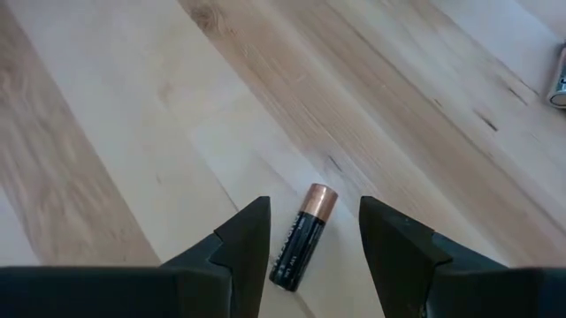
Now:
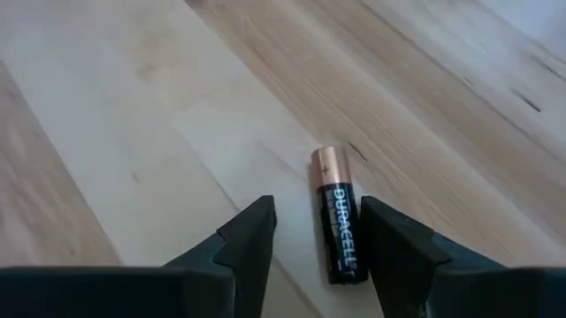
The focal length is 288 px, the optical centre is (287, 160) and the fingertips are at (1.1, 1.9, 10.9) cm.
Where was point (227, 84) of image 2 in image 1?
[233, 105]
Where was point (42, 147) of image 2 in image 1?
[89, 155]
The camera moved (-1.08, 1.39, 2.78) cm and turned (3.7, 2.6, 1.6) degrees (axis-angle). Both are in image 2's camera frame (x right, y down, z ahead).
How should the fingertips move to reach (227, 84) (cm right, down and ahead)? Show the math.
In image 1: (233, 105)
Lens distortion: small
Without the rotation = (233, 105) rotated by (-3.7, -2.6, -1.6) degrees = (219, 125)
Shift in y = 125 - 84 = 41 px
Pixels from centre = 125 - 160 = -35 px
Depth = (focal length * move down - pixels from centre * move ahead) / shift = (288 * 1.39 - (-35) * 2.78) / 41 = (400.32 - (-97.3)) / 41 = 497.62 / 41 = 12.1 cm
Right of the camera = (x - centre x) * depth / focal length = (227 - 287) * 12.1 / 288 = -2.5 cm
Down from the camera = (y - centre y) * depth / focal length = (84 - 160) * 12.1 / 288 = -3.2 cm
From the fingertips = (right, down, depth) - fingertips = (-2.5, -3.2, 12.1) - (1.1, 1.9, 10.9) = (-3.6, -5.1, 1.2) cm
Between the fingers? no
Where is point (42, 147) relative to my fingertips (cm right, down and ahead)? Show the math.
In image 1: (89, 155)
Lens distortion: small
Without the rotation = (89, 155) rotated by (-3.7, -2.6, -1.6) degrees = (69, 180)
Shift in y = 180 - 147 = 33 px
Pixels from centre = 180 - 160 = 20 px
Depth = (focal length * move down - pixels from centre * move ahead) / shift = (288 * 1.39 - 20 * 2.78) / 33 = (400.32 - 55.6) / 33 = 344.72 / 33 = 10.4 cm
Right of the camera = (x - centre x) * depth / focal length = (42 - 287) * 10.4 / 288 = -8.8 cm
Down from the camera = (y - centre y) * depth / focal length = (147 - 160) * 10.4 / 288 = -0.5 cm
From the fingertips = (right, down, depth) - fingertips = (-8.8, -0.5, 10.4) - (1.1, 1.9, 10.9) = (-9.9, -2.4, -0.5) cm
Between the fingers? no
